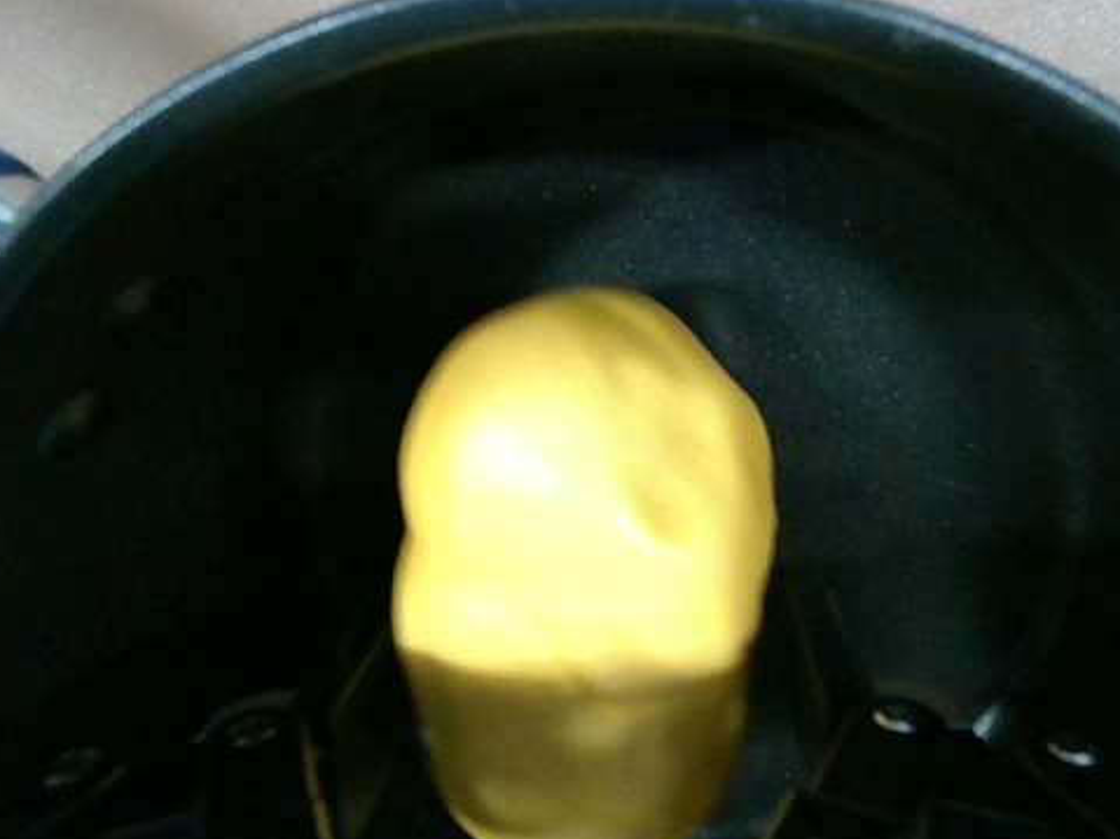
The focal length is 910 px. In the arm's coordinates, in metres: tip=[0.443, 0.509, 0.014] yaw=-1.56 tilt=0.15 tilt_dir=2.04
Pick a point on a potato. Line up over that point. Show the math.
Potato: at (581, 564)
Where the gripper would land: (601, 627)
Offset right in the image ≈ 0.006 m (measured in the arm's xy plane; from this camera angle, the point appears left of the landing spot)
Offset up in the image ≈ 0.034 m
Image right, in the arm's axes = (cos(yaw), sin(yaw)) = (cos(-1.56), sin(-1.56)) = (0.011, -1.000)
Image up, in the arm's axes = (-sin(yaw), cos(yaw)) = (1.000, 0.011)
Move = offset right × image right + offset up × image up = 0.006 × (0.011, -1.000) + 0.034 × (1.000, 0.011) = (0.034, -0.006) m
Target = tip + move = (0.443, 0.509) + (0.034, -0.006) = (0.477, 0.503) m
Distance to move = √(0.034² + (-0.006)²) = 0.035 m
Lined up before moving (within 0.02 m)? 0.035 ≥ 0.02, so no
